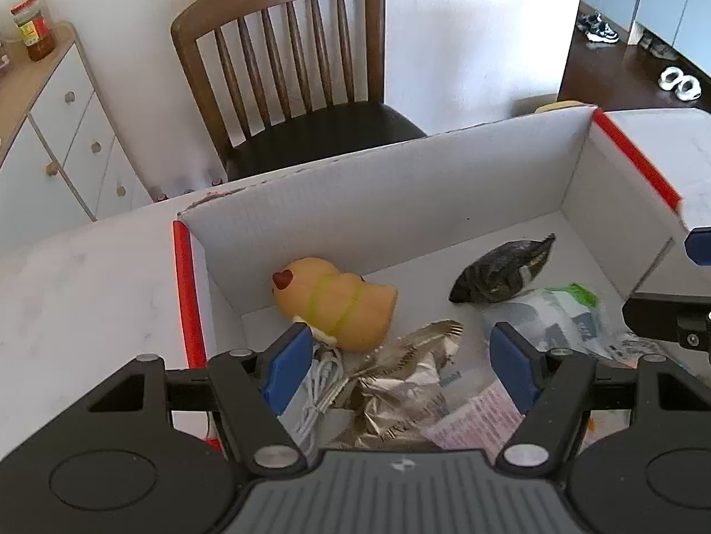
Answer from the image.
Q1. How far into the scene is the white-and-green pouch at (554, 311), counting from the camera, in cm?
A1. The white-and-green pouch at (554, 311) sits 23.6 centimetres from the camera.

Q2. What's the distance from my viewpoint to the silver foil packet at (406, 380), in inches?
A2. Relative to the camera, the silver foil packet at (406, 380) sits at a depth of 8.3 inches.

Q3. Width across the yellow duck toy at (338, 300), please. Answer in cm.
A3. The real-world width of the yellow duck toy at (338, 300) is close to 3.8 centimetres.

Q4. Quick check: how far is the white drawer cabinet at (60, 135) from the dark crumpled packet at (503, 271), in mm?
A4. The dark crumpled packet at (503, 271) lies at a distance from the white drawer cabinet at (60, 135) of about 771 millimetres.

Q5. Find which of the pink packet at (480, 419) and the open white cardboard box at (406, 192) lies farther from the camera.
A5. Checking the pink packet at (480, 419) against the open white cardboard box at (406, 192), the farther from the camera turns out to be the open white cardboard box.

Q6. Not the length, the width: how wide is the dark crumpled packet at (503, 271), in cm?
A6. The dark crumpled packet at (503, 271) measures 3.2 centimetres across.

